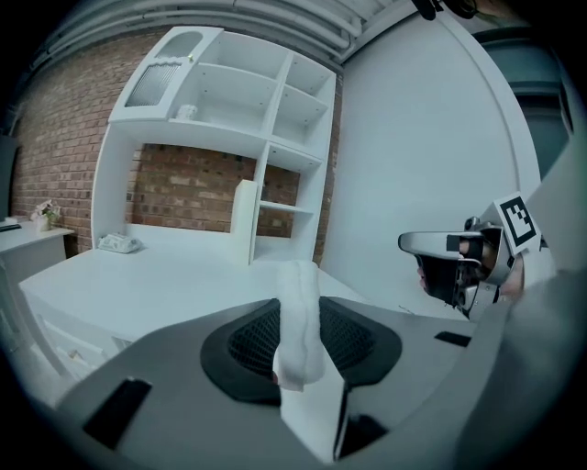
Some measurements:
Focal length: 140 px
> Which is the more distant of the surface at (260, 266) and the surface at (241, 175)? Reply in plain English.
It's the surface at (241, 175).
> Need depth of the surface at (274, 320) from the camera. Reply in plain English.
Approximately 3 in.
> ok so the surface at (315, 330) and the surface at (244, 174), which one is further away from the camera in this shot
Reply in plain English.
My answer is the surface at (244, 174).
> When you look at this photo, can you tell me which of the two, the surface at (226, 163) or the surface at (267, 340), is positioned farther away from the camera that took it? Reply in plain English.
Looks like the surface at (226, 163).
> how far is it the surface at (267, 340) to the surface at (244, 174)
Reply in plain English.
Close to 32 in.
